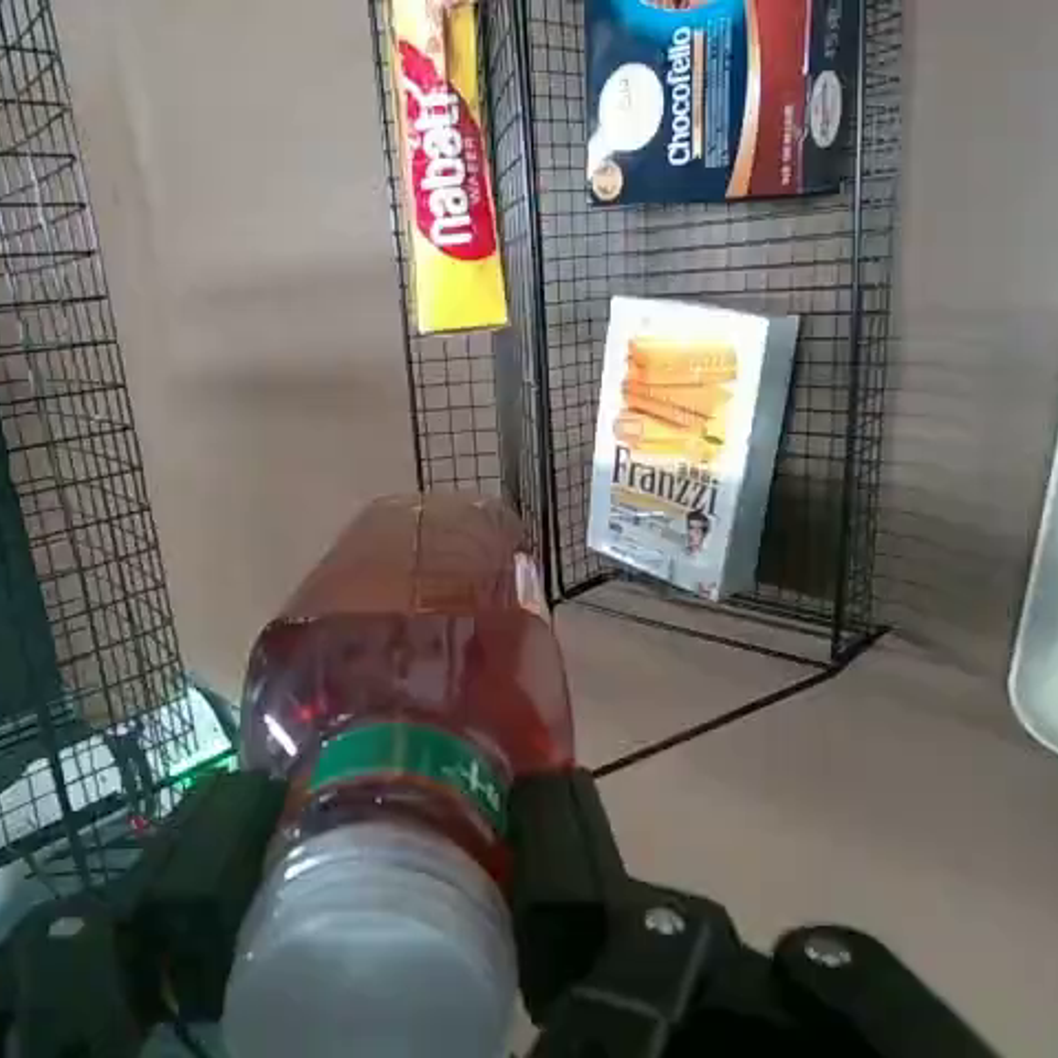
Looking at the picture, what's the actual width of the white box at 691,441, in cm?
10.2 cm

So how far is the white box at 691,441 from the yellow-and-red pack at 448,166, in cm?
21.4 cm

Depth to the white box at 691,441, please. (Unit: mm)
466 mm

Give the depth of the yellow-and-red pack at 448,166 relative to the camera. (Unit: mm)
323 mm

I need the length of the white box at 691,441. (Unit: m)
0.160 m

